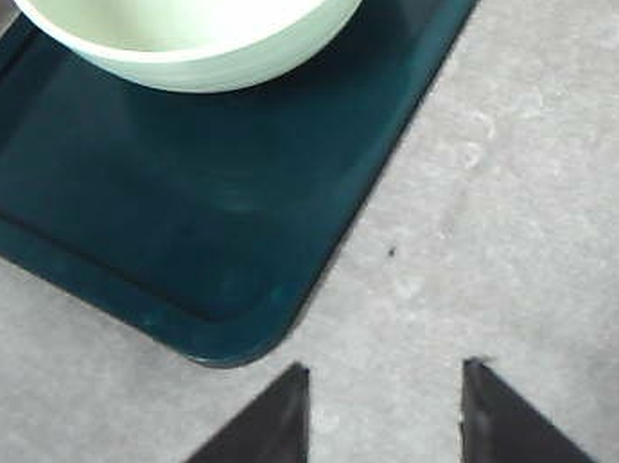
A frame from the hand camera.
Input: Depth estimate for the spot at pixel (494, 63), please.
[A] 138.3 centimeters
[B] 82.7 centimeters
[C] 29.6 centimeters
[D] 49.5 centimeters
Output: C
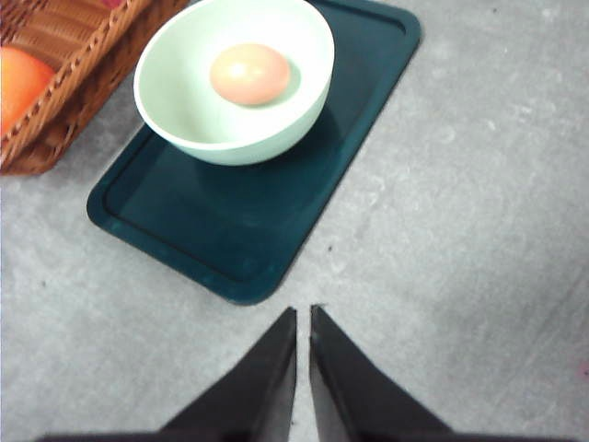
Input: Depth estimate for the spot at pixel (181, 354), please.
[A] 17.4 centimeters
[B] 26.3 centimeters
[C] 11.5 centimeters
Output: B
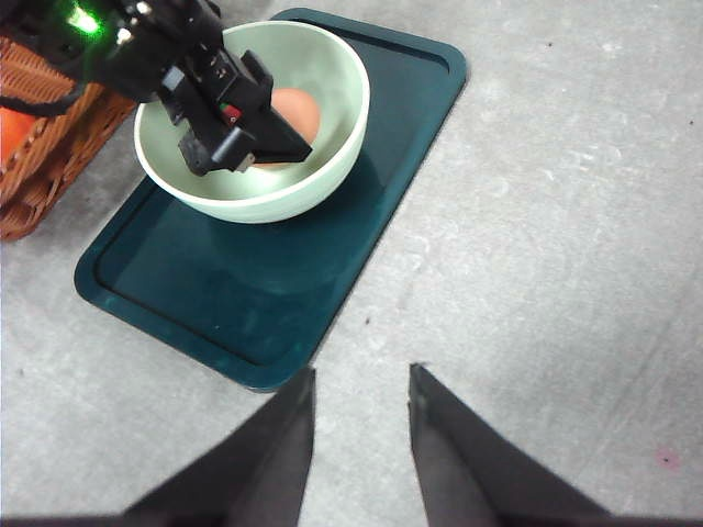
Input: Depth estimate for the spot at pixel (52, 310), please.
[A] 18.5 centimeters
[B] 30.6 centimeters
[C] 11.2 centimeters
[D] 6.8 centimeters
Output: B
